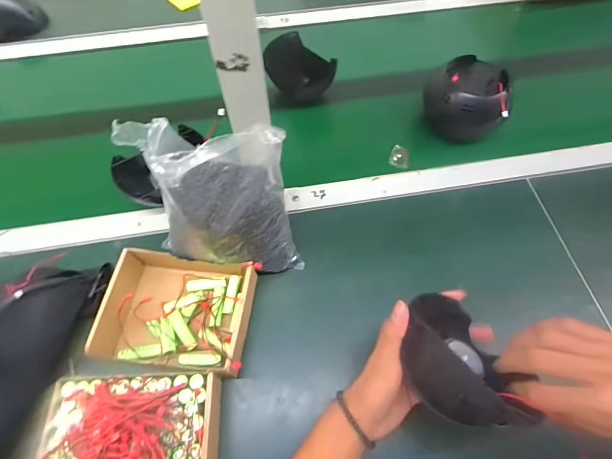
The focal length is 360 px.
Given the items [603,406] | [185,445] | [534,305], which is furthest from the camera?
[534,305]

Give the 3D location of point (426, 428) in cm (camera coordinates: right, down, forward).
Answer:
(13.3, 21.9, 40.1)

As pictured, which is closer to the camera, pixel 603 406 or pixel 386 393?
pixel 603 406

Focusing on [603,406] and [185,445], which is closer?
[603,406]

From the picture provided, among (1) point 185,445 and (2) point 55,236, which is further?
(2) point 55,236

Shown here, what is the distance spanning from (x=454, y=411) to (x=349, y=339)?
183 mm

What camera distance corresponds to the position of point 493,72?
0.579 m

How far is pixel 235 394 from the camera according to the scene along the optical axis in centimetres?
41.8

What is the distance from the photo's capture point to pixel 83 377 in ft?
1.258

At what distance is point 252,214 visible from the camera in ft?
1.290

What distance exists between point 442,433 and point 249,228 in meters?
0.308

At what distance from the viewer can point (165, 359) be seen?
42.5cm

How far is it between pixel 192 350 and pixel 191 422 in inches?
3.55

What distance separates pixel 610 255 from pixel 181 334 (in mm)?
748

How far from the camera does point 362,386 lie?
346 millimetres

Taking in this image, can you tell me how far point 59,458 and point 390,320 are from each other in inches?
13.35

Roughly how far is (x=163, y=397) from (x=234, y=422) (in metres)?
0.088

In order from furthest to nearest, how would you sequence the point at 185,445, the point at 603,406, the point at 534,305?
the point at 534,305, the point at 185,445, the point at 603,406

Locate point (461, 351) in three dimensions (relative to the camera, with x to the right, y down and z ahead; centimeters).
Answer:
(14.8, 11.6, 34.6)

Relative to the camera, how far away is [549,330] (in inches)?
11.87

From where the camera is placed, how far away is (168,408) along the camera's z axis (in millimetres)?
367

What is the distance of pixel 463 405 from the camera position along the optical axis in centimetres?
30.6

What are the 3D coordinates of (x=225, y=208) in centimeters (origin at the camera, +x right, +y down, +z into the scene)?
(-8.6, -2.3, 38.9)
